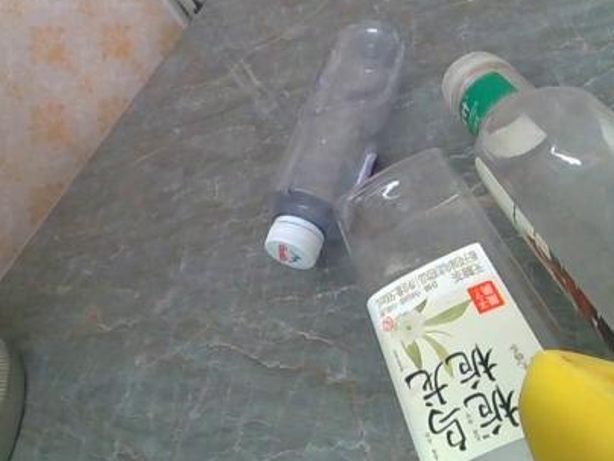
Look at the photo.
> Tell me whether the green-cap bottle at column 584, row 207 sits left of the fingers.
1) No
2) Yes
1) No
> if the hand moves 20 centimeters straight ahead, does it still fall short of the green-cap bottle at column 584, row 207
1) No
2) Yes
1) No
> Determine whether the white-label bottle at column 447, row 365 is within 41 centimeters of the end-effector fingertips.
1) Yes
2) No
1) Yes
